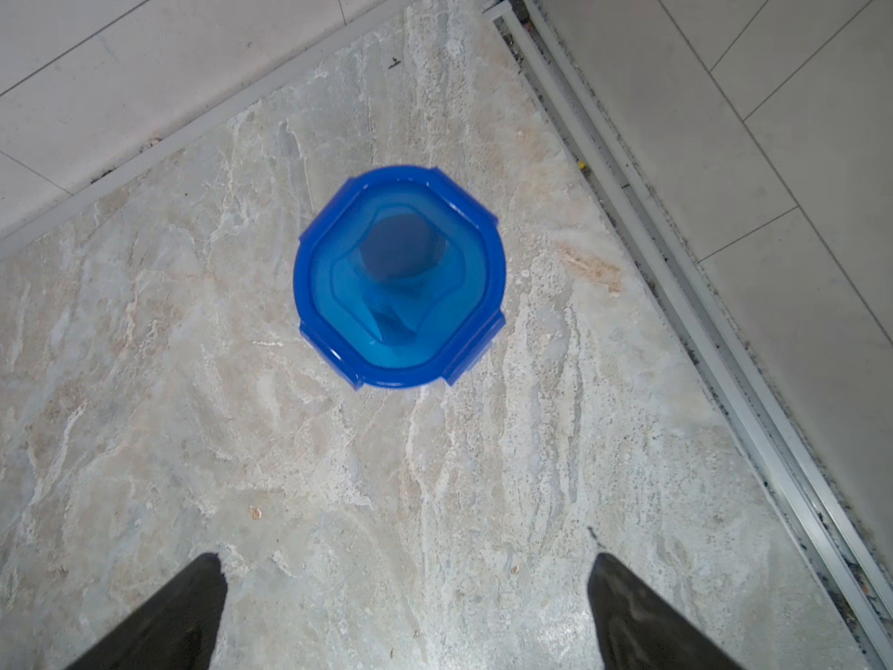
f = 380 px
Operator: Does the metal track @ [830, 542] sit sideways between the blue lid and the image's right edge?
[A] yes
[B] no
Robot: [A] yes
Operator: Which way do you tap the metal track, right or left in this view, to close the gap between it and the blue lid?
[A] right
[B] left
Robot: [B] left
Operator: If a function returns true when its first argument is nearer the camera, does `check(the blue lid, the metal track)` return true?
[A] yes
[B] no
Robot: [A] yes
